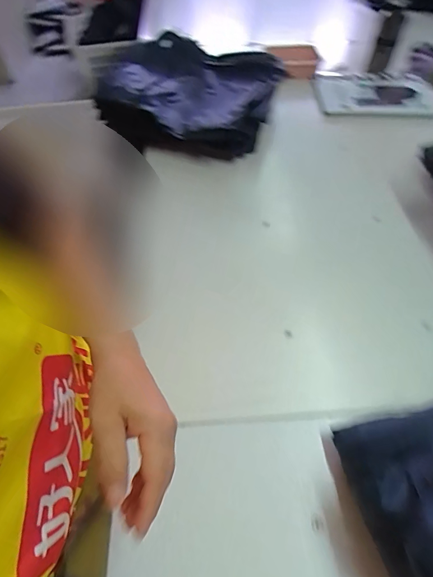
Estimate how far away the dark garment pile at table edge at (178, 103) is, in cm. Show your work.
Opposite edges: (94, 95), (273, 95)
True size ≈ 44.9 cm
Size in pixels = 273 − 94 = 179 px
Focal length ≈ 340 px
Depth = focal length × true size / size in pixels = 340 × 44.9 / 179 = 85.3 cm
